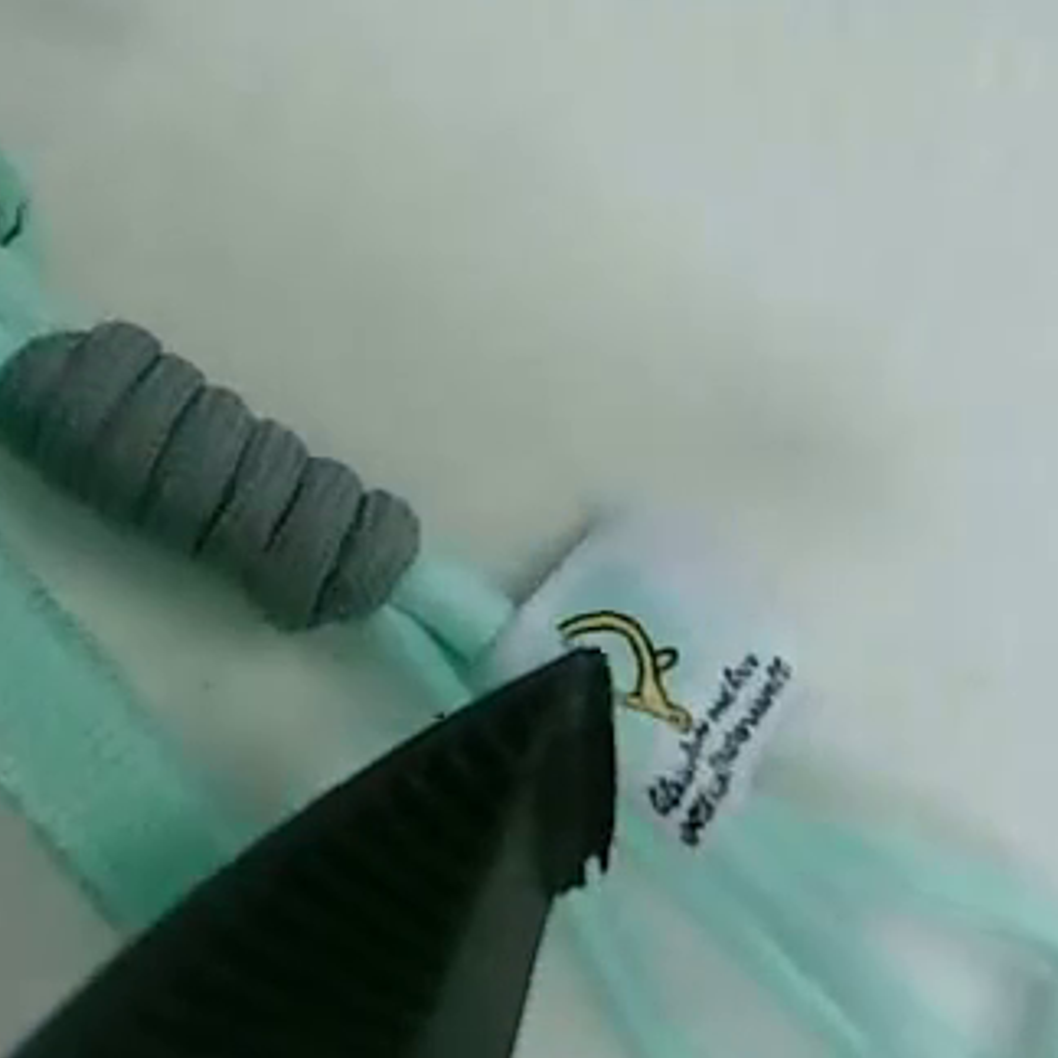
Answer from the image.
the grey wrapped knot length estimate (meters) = 0.045
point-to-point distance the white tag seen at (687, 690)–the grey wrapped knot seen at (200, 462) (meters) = 0.059
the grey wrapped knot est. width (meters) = 0.017
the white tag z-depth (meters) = 0.167
